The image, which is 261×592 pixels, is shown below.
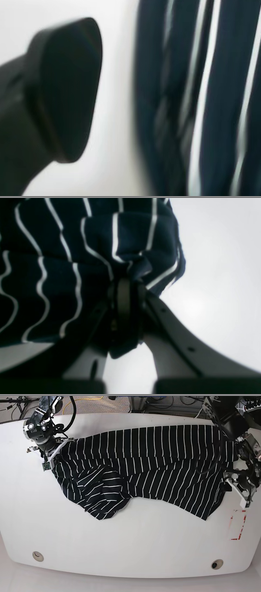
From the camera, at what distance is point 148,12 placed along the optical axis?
179mm

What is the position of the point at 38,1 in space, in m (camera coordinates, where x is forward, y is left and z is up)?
(0.190, 0.047, 0.051)

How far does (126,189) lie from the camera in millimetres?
201

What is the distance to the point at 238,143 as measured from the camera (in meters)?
0.18

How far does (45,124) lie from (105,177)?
0.12 m

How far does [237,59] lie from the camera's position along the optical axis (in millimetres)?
174

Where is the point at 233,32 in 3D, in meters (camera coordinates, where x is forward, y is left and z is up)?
(0.172, -0.054, 0.034)

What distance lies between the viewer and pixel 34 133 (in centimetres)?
8.9

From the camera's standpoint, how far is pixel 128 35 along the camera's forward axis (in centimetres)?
18.5

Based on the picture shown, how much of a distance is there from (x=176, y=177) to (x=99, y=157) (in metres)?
0.04

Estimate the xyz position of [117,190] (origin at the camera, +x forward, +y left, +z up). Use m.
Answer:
(0.202, 0.005, -0.051)

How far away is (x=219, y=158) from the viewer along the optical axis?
7.32 inches

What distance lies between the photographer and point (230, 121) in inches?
7.11

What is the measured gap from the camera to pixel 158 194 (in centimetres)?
19.8
